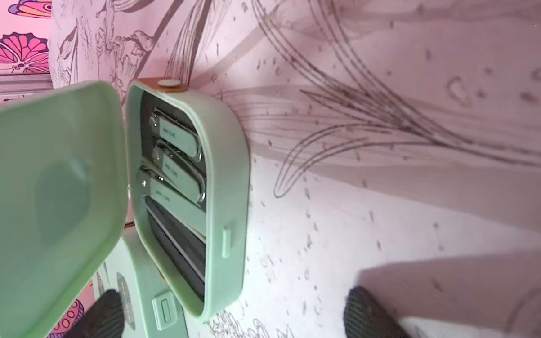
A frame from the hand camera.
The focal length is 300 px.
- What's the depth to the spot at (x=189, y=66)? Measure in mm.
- about 154 mm
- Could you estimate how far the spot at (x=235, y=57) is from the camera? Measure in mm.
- about 125 mm
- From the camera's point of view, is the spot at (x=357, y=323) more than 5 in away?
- no
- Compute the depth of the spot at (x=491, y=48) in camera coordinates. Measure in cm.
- about 6.5 cm
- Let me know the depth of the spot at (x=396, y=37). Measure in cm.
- about 7.7 cm
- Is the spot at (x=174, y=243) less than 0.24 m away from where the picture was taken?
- yes
